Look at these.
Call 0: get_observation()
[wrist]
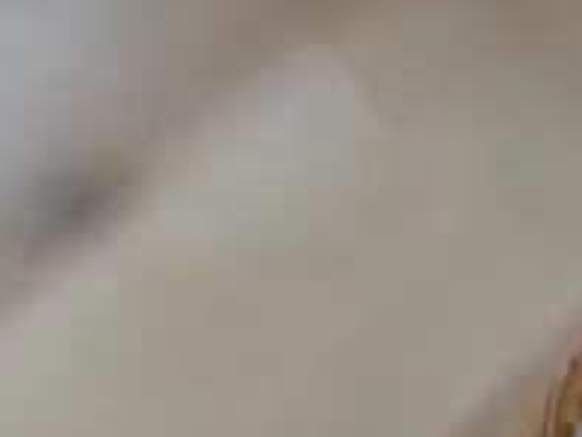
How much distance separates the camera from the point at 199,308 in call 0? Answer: approximately 216mm
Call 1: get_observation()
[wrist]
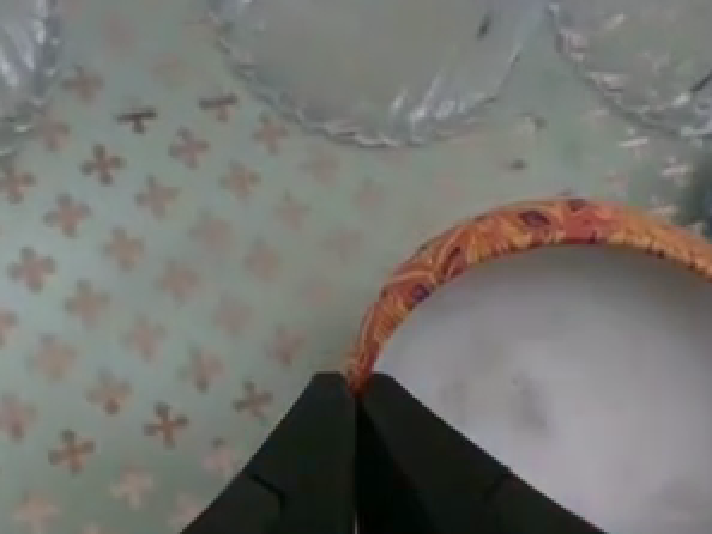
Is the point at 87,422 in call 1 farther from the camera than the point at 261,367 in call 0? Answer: no
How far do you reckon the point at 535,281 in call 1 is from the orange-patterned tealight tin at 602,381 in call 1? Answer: approximately 20mm
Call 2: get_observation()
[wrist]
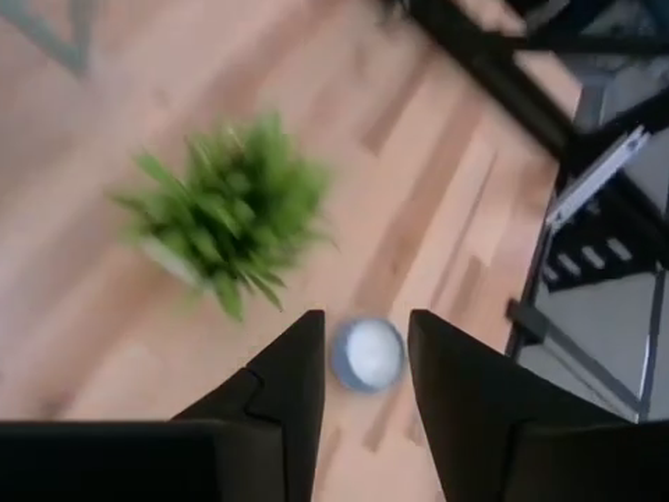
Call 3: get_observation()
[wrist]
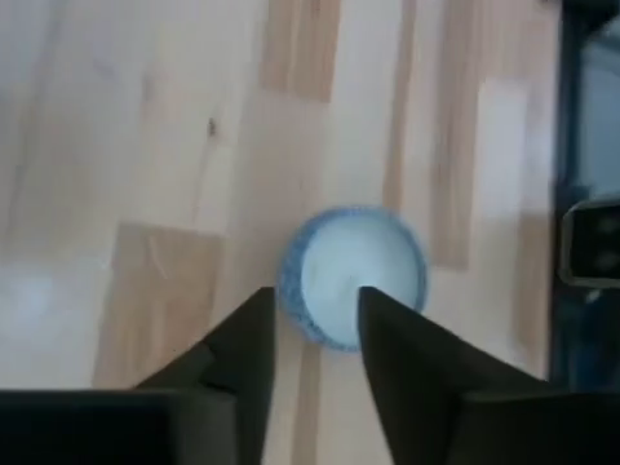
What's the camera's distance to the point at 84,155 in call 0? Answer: approximately 217mm
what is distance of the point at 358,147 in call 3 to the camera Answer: approximately 222mm
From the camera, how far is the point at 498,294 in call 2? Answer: approximately 510mm
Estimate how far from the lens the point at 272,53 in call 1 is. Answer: approximately 156mm
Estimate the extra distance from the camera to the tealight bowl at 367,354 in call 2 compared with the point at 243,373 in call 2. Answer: approximately 298mm
